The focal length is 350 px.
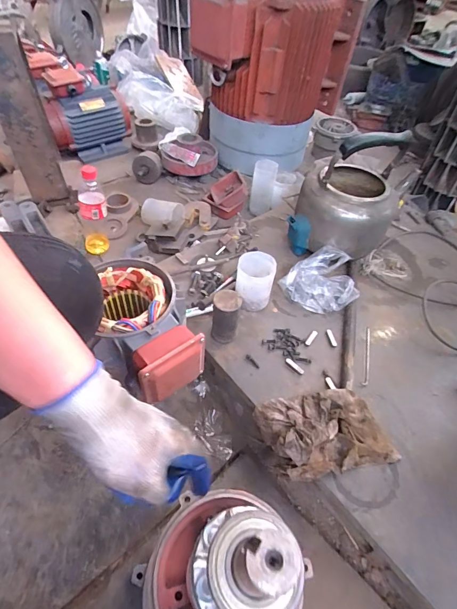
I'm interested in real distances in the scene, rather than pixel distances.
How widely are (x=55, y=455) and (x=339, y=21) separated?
1308mm

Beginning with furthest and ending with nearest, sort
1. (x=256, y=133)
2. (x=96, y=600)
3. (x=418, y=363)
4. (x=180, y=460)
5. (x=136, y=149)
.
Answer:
(x=136, y=149) > (x=256, y=133) > (x=418, y=363) > (x=96, y=600) > (x=180, y=460)

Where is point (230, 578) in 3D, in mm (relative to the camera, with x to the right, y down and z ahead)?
(1, 168, 214)

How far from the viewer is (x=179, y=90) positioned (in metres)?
1.47

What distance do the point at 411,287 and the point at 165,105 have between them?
1153 mm

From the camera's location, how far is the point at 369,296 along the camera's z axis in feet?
2.58

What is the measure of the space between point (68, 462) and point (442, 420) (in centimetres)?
64.9

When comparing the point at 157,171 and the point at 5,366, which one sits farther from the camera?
the point at 157,171

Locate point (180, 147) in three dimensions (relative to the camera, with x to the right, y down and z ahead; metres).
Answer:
(-0.148, -0.490, 1.088)

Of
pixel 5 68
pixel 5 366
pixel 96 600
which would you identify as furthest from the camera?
pixel 5 68

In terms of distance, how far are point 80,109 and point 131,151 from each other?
0.636 feet

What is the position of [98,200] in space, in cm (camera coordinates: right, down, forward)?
(-31.2, -24.9, 84.2)

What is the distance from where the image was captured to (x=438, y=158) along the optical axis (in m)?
1.13

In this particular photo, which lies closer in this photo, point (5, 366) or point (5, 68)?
point (5, 366)

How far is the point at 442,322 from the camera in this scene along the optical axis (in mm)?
751

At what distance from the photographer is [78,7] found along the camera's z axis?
4.769ft

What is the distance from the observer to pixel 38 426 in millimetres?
624

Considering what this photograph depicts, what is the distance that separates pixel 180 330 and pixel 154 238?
18.37 inches

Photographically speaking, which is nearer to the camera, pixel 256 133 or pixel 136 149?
pixel 256 133

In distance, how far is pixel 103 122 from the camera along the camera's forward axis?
1184mm

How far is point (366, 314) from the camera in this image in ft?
2.49

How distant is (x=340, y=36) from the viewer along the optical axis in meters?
1.05

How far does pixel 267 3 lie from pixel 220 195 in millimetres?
484
